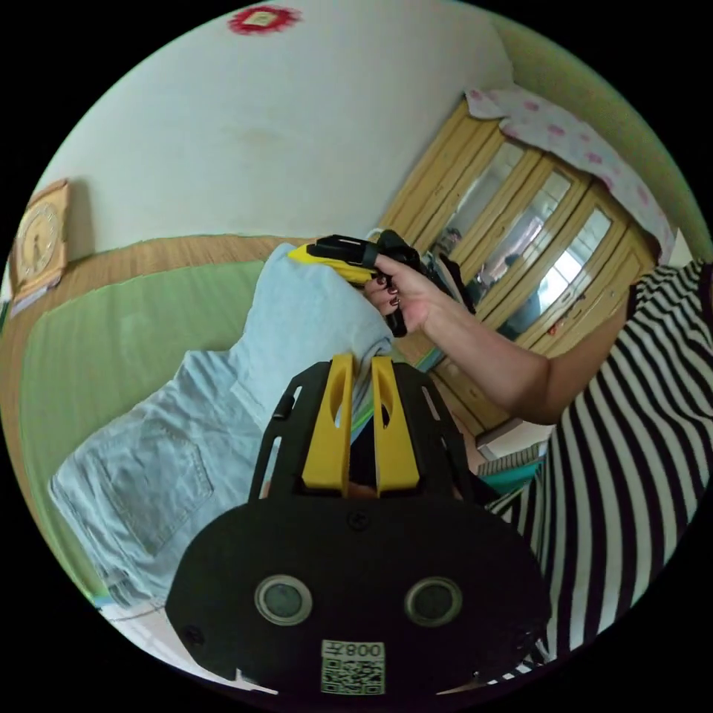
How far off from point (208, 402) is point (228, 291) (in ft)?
1.669

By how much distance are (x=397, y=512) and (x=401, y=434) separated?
3.2cm

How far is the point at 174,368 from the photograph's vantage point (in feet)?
1.479

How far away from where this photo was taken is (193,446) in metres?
0.350

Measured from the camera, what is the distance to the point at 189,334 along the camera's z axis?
532 mm

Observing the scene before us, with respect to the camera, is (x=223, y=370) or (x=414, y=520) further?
(x=223, y=370)

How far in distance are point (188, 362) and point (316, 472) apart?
602 mm

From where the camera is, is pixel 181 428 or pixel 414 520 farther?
pixel 181 428

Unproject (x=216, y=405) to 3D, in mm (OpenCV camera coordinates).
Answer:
(-370, 106, 451)

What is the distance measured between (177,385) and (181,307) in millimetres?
355

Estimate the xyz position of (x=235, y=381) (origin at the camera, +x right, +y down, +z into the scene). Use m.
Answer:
(-0.350, 0.049, 0.514)

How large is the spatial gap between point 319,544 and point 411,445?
4.7 cm

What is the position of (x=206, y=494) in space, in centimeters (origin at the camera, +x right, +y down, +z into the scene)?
(-30.3, 25.6, 29.1)

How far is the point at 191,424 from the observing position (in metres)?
0.381

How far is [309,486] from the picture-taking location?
0.061 meters

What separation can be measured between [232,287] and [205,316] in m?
0.208

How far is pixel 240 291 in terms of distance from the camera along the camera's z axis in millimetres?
754

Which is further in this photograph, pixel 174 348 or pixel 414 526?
pixel 174 348

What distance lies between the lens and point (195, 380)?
1.446 feet

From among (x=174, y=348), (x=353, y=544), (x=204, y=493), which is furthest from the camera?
(x=174, y=348)

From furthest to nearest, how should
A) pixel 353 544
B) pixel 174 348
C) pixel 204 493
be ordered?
pixel 174 348
pixel 204 493
pixel 353 544

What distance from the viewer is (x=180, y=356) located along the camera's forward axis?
0.479m

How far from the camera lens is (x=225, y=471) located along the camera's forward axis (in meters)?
0.352
